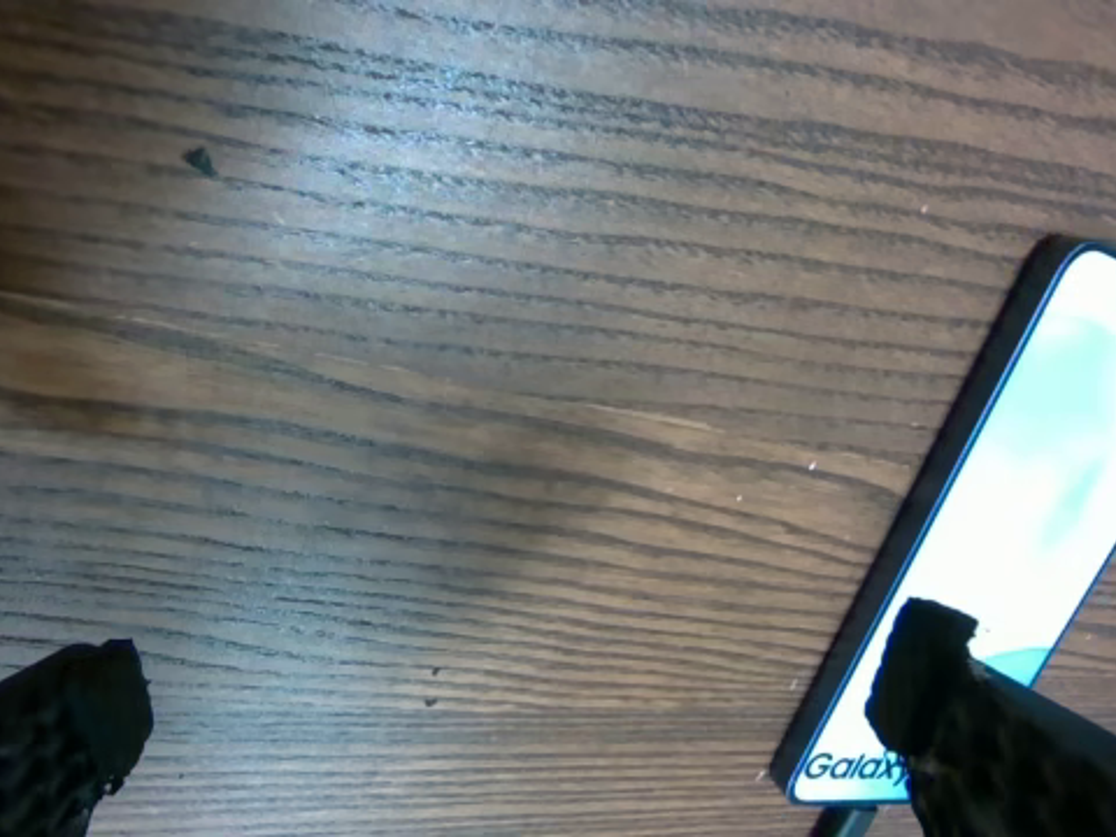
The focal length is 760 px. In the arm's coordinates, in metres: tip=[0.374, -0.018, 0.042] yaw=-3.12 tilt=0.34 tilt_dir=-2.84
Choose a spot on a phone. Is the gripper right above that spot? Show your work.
Phone: at (1100, 363)
Going straight down, the gripper lands at: (393, 509)
Gap right in the picture ~ 0.167 m
Gap up in the picture ~ 0.016 m
Picture right, in the arm's axes = (cos(yaw), sin(yaw)) = (cos(-3.12), sin(-3.12)) = (-1.000, -0.022)
Picture up, in the arm's axes = (-sin(yaw), cos(yaw)) = (0.022, -1.000)
Move = gap right * picture right + gap up * picture up = 0.167 * (-1.000, -0.022) + 0.016 * (0.022, -1.000) = (-0.167, -0.020) m
New position = tip + move = (0.374, -0.018) + (-0.167, -0.020) = (0.207, -0.038) m
Length of the move = sqrt((-0.167)**2 + (-0.020)**2) = 0.168 m
Lined up (within 0.02 m)? 0.168 >= 0.02, so no
